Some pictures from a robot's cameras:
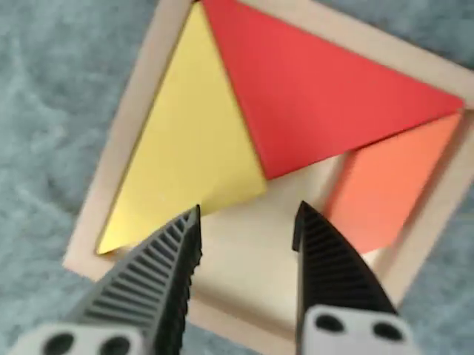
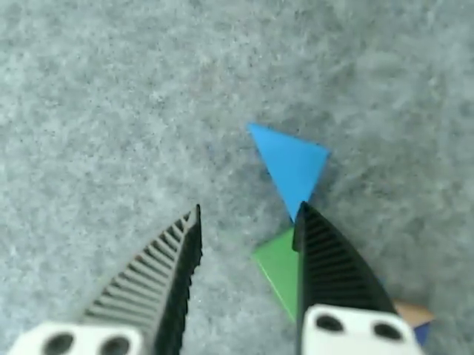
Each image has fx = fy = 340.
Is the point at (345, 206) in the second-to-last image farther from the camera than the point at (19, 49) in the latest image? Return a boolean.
False
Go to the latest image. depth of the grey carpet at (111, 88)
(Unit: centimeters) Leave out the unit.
13.7
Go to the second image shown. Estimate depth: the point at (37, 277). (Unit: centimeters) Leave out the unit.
14.7
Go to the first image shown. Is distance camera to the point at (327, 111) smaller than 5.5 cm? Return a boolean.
False
